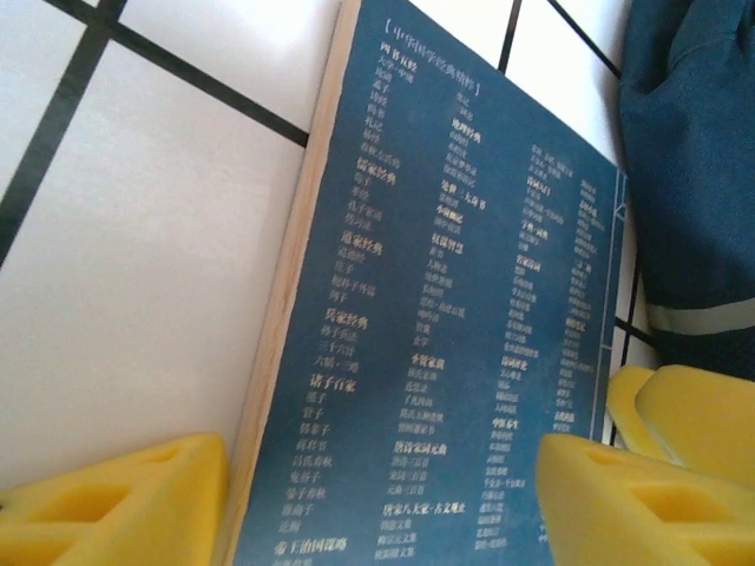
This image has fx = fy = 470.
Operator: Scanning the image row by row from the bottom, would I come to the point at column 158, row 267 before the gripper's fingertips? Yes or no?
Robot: No
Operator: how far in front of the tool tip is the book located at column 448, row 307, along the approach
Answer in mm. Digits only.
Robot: 36
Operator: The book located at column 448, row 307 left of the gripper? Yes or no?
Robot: No
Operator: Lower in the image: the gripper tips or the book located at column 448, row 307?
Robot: The gripper tips
